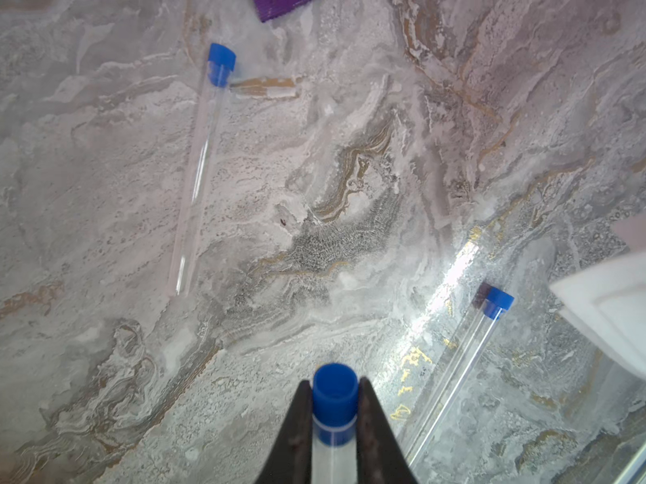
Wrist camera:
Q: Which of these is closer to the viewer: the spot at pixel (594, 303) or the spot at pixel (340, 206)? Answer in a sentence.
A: The spot at pixel (594, 303) is nearer the lens.
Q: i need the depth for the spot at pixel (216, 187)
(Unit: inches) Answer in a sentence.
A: The depth is 7.7 inches.
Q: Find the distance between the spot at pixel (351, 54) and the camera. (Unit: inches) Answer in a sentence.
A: Its depth is about 7.2 inches.
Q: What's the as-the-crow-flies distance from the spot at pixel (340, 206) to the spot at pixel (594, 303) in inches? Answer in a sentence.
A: My estimate is 5.5 inches.
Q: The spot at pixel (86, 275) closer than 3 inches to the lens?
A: no
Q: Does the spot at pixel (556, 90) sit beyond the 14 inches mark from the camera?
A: no
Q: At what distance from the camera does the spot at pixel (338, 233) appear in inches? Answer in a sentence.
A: It's roughly 7.8 inches from the lens.
